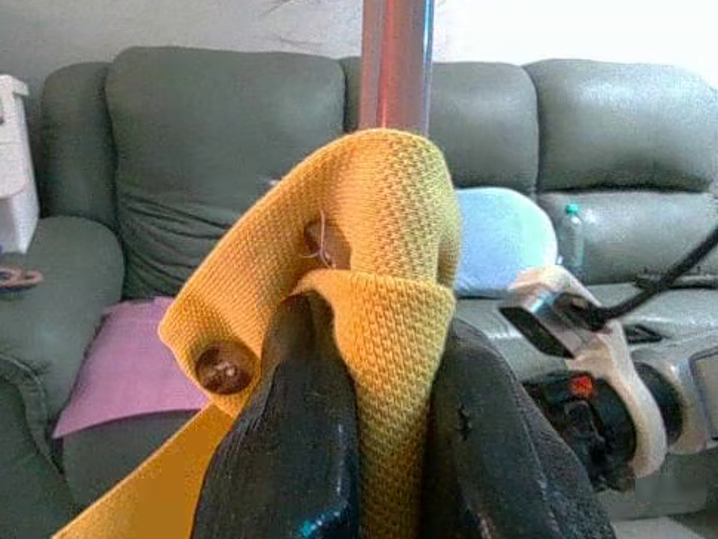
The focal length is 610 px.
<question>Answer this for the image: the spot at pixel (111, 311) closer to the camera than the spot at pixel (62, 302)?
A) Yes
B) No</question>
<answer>B</answer>
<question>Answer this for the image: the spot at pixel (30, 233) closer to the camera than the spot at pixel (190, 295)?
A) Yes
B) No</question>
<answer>B</answer>
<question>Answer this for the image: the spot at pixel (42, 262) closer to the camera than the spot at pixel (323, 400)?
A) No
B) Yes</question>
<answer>A</answer>
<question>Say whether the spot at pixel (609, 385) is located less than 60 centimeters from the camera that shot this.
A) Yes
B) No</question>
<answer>A</answer>
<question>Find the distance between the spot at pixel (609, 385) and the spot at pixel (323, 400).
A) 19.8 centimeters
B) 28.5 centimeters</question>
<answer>B</answer>
